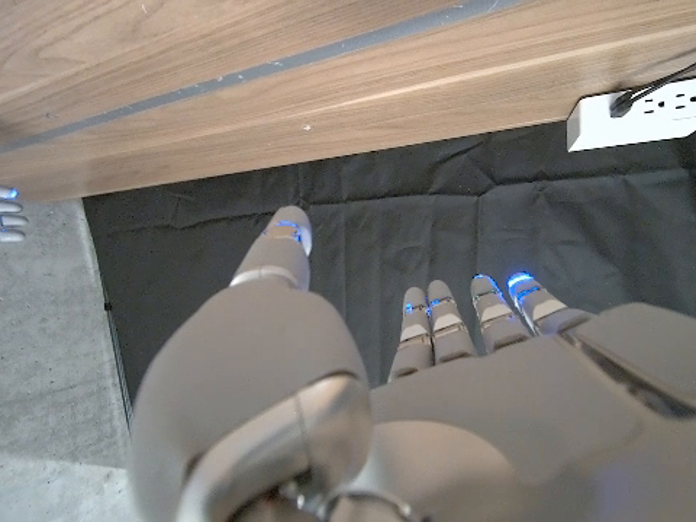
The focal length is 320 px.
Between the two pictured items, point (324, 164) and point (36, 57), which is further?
point (324, 164)

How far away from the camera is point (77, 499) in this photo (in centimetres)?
99.9

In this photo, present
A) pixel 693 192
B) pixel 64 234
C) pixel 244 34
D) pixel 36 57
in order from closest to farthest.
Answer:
pixel 244 34 → pixel 36 57 → pixel 693 192 → pixel 64 234

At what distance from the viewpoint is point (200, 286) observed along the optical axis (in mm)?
916

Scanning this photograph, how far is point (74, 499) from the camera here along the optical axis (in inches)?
39.09

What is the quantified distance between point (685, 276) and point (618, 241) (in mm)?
106

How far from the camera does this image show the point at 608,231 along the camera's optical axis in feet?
1.726

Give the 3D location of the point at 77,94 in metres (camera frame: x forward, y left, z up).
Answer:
(0.416, 0.321, 0.181)

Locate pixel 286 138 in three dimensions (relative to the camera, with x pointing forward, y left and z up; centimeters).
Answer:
(54.1, 9.8, 18.2)

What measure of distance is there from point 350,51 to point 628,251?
0.537m

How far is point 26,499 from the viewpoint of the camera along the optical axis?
0.898 metres

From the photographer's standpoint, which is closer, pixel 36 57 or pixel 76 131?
pixel 36 57

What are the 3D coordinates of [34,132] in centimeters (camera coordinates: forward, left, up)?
(51.8, 46.3, 17.3)

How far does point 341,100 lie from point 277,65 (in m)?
0.096

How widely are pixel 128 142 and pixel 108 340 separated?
0.795m

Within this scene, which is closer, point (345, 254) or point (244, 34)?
point (244, 34)

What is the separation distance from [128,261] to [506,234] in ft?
3.454

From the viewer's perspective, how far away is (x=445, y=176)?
0.635 metres

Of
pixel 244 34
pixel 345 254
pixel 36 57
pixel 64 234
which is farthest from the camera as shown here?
pixel 64 234

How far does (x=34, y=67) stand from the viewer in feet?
1.200

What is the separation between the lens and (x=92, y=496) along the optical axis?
3.393ft

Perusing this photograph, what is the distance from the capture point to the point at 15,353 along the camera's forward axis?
899 millimetres

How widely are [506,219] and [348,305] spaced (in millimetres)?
371
